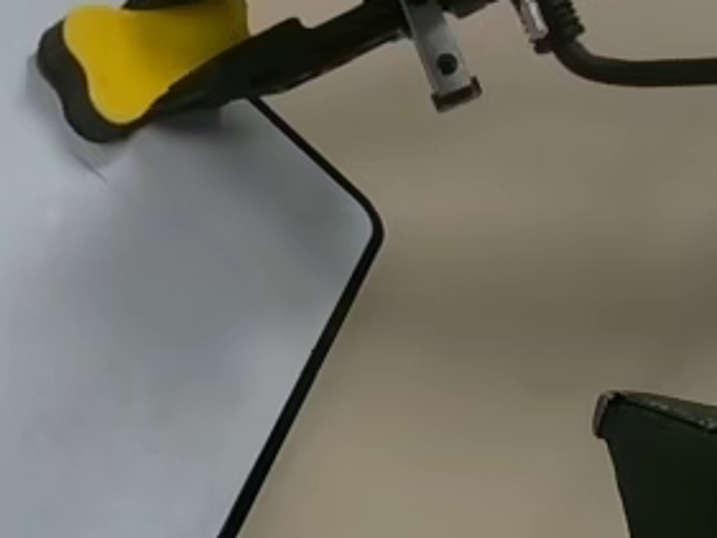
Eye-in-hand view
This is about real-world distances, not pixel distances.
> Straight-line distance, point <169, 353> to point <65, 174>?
I get 6.1cm.
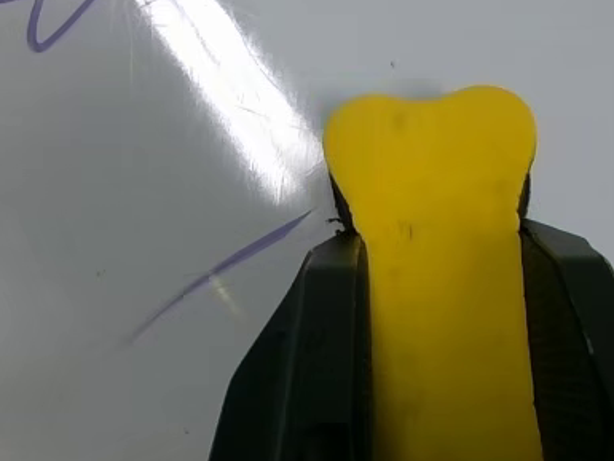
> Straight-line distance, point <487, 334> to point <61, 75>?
I get 9.5cm.
